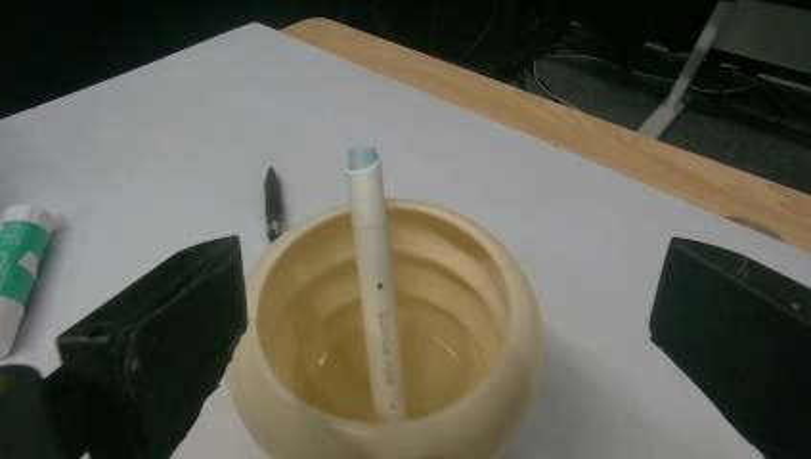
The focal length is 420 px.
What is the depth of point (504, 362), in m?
0.115
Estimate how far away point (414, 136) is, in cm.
34.9
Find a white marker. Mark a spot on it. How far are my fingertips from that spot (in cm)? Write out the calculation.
Where the fingertips would meet: at (437, 253), depth ≈ 11.2 cm
White marker: at (364, 174), depth ≈ 14.0 cm
Ahead = object depth - fingertip depth = 14.0 - 11.2 = 2.8 cm
Right of the fingertips ≈ -2.3 cm
Down from the fingertips ≈ -2.5 cm
Total distance = √(ahead² + right² + down²) = √(2.8² + (-2.3)² + (-2.5)²) = 4.4 cm
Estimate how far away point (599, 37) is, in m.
1.642
